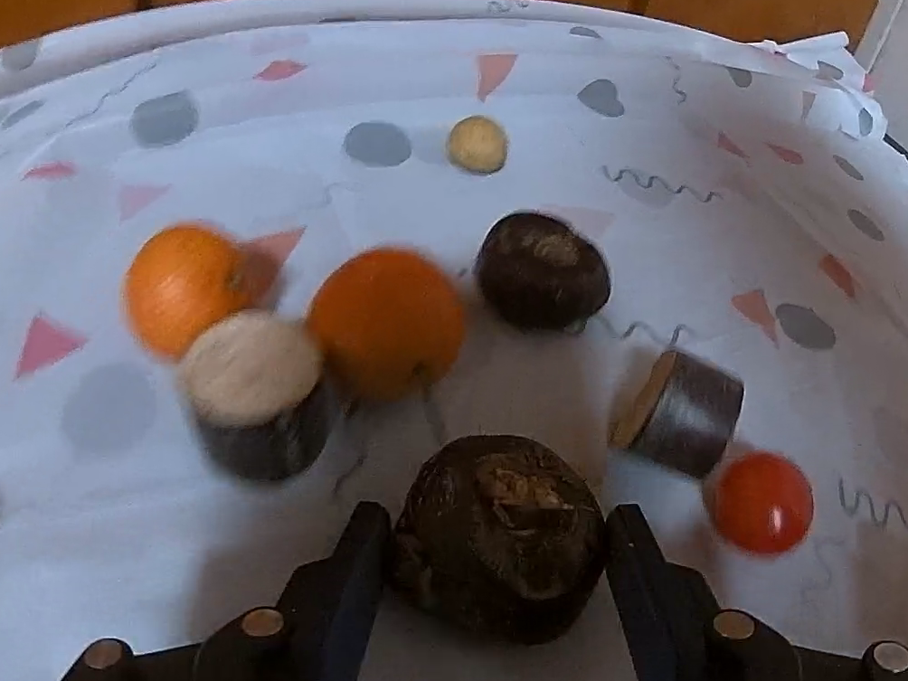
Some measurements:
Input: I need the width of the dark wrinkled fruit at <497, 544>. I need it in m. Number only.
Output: 0.043
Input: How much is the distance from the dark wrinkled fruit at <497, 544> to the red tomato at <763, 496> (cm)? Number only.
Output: 7.6
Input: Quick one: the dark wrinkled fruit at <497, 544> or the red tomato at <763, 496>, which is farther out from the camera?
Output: red tomato
